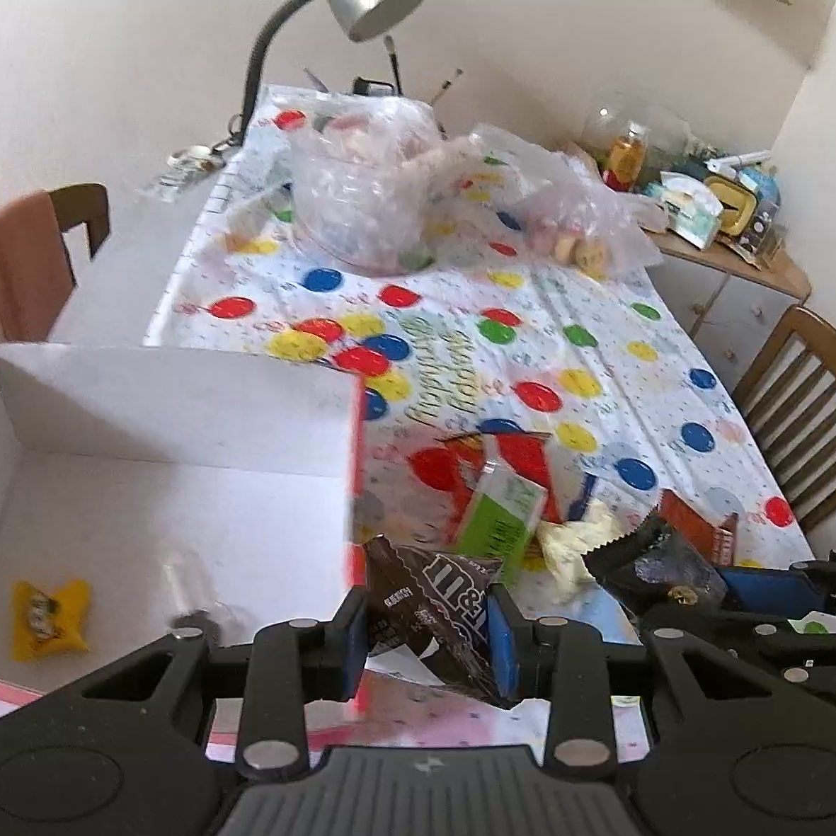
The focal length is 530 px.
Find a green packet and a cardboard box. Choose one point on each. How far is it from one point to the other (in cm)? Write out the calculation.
Green packet: pixel (505, 506), depth ≈ 34.7 cm
Cardboard box: pixel (69, 461), depth ≈ 33.1 cm
Offset across the image ≈ 32.0 cm
Depth offset = 34.7 - 33.1 = 1.6 cm
Straight-line distance = √(offset across the image² + depth offset²) = √(32.0² + 1.6²) = 32.0 cm
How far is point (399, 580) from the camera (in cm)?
13.1
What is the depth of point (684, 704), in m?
0.07
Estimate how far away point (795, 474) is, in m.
0.98
